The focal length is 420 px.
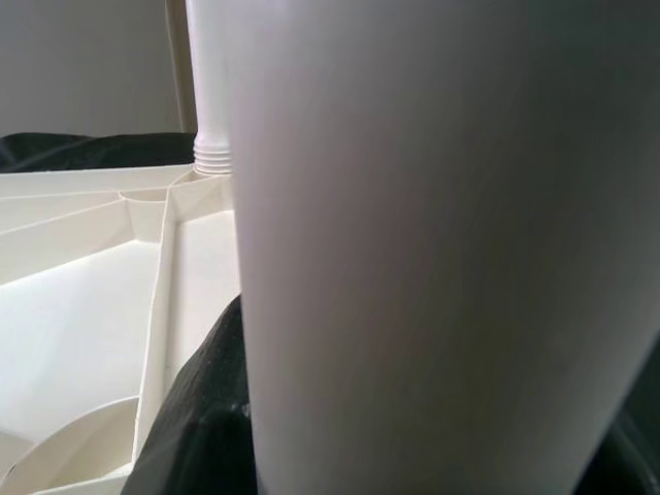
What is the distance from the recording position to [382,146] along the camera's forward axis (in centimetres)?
4.7

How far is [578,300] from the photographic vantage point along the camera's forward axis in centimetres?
5.2

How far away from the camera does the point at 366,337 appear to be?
54 millimetres

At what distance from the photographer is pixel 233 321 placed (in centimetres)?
7.1

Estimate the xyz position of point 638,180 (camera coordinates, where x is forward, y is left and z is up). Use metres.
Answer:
(0.047, -0.035, 0.007)

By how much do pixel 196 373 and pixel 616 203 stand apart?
0.061 metres

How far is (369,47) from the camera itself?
4.4 cm

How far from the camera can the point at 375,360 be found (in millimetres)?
55

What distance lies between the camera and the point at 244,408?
0.060 metres

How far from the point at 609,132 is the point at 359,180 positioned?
0.027m

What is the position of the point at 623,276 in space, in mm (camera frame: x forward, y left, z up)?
(53, -37, -4)

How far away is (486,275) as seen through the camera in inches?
1.96

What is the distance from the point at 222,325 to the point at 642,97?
0.215 ft

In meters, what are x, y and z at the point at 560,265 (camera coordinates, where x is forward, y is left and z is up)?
(0.050, -0.028, -0.003)

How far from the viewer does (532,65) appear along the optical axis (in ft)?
0.139

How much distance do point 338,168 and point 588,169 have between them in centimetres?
2.8
